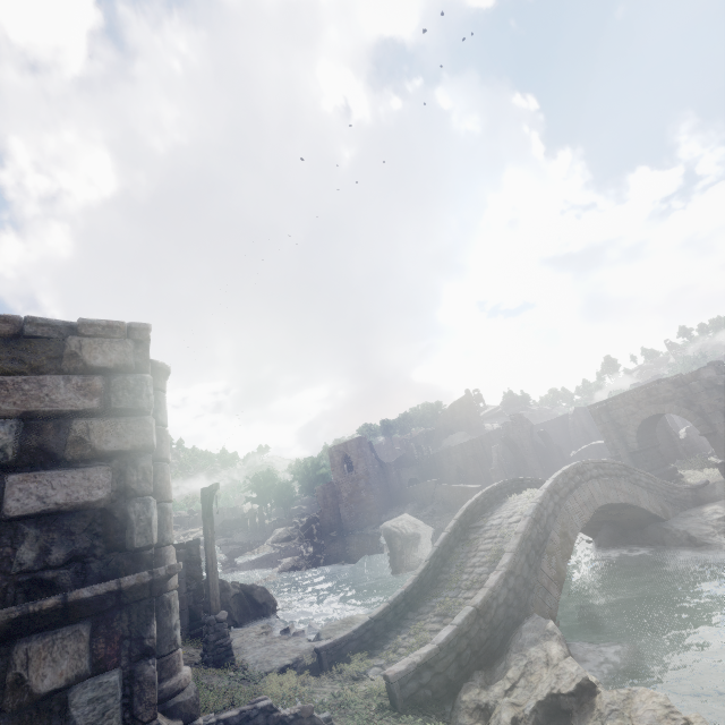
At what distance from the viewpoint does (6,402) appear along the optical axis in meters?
4.70

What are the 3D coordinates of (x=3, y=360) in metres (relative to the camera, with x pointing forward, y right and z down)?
(4.93, -4.88, -0.02)

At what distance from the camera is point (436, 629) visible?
10289mm

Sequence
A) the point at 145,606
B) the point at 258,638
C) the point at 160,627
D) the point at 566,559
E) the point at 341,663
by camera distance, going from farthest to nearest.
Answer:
the point at 258,638
the point at 566,559
the point at 341,663
the point at 160,627
the point at 145,606

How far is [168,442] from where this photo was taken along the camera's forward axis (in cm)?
627

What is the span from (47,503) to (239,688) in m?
6.67

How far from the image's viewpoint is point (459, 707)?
723cm

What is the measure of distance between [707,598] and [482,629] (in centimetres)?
978

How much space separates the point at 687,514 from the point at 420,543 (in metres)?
20.1

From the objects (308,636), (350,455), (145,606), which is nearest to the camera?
(145,606)

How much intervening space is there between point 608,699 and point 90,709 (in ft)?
24.0

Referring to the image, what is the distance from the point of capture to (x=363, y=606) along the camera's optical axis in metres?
20.6

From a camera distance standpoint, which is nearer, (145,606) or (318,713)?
(145,606)

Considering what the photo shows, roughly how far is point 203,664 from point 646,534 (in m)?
17.3

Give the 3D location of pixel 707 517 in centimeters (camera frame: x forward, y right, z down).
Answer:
(1492, 1420, 637)

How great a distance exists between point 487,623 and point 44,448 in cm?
1006

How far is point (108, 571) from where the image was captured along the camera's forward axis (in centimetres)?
454

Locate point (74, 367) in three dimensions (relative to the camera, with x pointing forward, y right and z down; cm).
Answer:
(526, -418, 7)

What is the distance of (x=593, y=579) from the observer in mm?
15914

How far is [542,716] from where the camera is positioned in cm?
625

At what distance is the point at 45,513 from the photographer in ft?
14.6

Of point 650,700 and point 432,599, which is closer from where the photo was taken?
point 650,700

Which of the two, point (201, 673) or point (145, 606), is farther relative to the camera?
point (201, 673)
